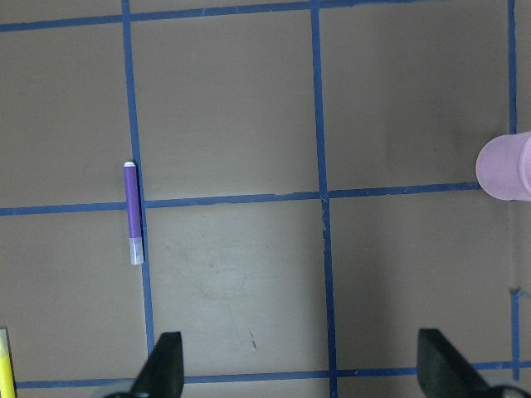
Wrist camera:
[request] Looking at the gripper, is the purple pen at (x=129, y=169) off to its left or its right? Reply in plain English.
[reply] Left!
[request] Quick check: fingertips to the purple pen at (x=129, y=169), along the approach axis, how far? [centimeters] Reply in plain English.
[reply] Approx. 33.9cm.
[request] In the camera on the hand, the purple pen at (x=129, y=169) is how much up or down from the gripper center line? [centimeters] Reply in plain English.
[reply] I'd say 5.9cm up.
